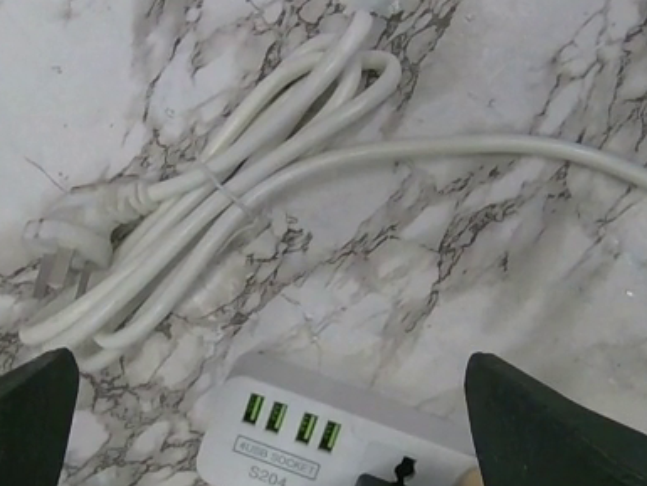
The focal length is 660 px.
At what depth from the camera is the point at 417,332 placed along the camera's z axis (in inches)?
10.83

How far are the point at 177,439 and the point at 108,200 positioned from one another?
11.0 cm

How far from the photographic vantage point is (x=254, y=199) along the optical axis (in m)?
0.242

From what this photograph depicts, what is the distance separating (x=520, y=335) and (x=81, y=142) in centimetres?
19.9

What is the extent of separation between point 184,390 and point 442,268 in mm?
123

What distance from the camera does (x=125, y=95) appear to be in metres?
0.271

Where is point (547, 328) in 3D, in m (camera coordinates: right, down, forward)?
(0.092, 0.035, 0.272)

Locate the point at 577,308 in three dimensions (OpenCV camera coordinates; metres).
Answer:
(0.103, 0.027, 0.271)

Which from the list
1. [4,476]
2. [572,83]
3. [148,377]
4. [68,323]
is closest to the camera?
[4,476]

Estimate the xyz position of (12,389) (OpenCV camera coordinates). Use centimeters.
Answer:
(-5.5, 2.6, 11.3)

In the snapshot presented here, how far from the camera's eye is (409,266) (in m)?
0.272

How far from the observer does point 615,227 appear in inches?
10.49

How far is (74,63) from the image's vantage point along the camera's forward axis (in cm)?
27.1

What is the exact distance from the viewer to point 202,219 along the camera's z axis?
0.240m

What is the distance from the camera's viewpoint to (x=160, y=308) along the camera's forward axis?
23.5cm

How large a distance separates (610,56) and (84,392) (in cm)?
25.8

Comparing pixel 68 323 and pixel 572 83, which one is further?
pixel 572 83

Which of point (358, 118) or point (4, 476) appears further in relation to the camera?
point (358, 118)

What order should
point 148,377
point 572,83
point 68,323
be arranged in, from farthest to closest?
point 148,377 → point 572,83 → point 68,323

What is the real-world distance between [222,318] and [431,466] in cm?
10.4

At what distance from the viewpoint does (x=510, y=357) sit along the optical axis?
10.79 inches
